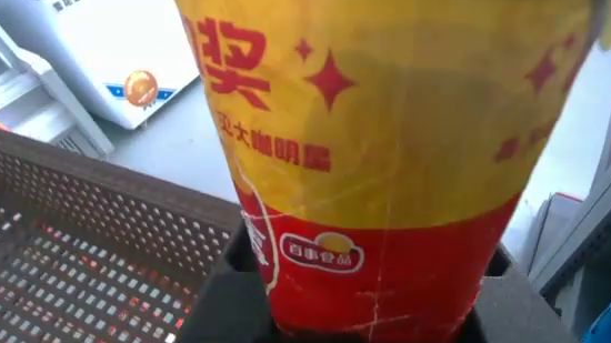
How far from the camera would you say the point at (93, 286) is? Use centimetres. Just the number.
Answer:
29
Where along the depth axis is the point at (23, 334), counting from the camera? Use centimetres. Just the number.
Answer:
28
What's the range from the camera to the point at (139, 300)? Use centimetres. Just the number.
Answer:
28
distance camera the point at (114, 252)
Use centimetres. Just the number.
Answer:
31
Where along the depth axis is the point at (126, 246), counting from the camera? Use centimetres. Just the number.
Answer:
30
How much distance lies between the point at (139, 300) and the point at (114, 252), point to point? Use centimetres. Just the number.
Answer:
5
